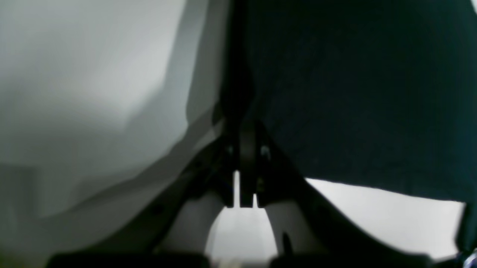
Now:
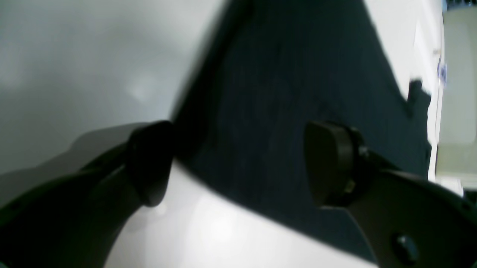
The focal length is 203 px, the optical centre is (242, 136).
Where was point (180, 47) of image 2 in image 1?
out of view
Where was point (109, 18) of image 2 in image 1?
out of view
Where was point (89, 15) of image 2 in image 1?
out of view
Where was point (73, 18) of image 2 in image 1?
out of view
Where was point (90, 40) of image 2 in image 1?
out of view
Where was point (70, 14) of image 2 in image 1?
out of view
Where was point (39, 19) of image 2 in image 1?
out of view
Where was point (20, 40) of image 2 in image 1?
out of view
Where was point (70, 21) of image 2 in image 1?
out of view
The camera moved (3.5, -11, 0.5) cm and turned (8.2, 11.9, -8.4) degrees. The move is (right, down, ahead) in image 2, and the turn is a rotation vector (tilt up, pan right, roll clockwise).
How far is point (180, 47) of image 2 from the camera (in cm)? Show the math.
In image 1: out of view, so can't triangulate
Depth ≈ 13.1 cm
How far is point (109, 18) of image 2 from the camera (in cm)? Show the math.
In image 1: out of view, so can't triangulate
Depth ≈ 10.6 cm
